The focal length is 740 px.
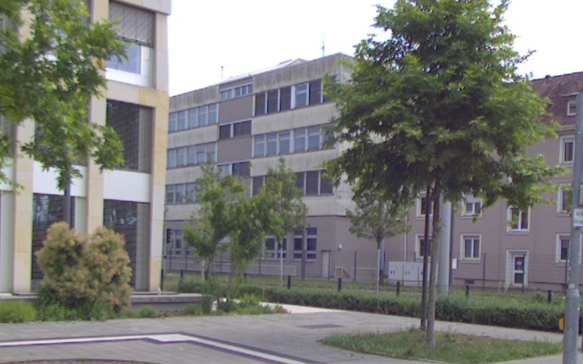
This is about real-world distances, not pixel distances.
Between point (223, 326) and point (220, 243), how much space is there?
5.44m

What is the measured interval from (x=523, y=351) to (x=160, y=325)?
722cm

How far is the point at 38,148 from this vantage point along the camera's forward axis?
8.19 metres

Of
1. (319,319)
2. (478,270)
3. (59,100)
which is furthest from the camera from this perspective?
(478,270)

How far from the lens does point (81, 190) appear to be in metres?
28.3

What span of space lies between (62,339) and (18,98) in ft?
17.3

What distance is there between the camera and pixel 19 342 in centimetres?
1191

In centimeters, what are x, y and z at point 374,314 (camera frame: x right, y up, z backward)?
(220, -339, -1957)

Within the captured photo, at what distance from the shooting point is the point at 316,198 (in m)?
63.5

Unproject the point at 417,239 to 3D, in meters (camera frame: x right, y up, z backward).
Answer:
(9.41, -4.10, -55.17)

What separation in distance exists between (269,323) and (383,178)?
4023mm

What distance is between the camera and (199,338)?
13403mm

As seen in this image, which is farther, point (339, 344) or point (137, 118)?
point (137, 118)

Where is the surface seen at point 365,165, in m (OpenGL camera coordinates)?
(1.62, 0.33, -16.51)

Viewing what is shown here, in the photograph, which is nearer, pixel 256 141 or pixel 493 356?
pixel 493 356

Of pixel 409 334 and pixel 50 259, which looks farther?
pixel 50 259

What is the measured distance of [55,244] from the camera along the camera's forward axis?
55.1 ft

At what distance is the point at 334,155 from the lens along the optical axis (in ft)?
54.6

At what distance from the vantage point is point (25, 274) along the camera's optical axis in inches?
1045

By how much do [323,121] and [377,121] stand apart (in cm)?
118

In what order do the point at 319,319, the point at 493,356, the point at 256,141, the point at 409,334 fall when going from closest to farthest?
the point at 493,356 < the point at 409,334 < the point at 319,319 < the point at 256,141

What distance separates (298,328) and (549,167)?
19.8 feet

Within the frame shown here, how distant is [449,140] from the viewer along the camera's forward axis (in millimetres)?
14500
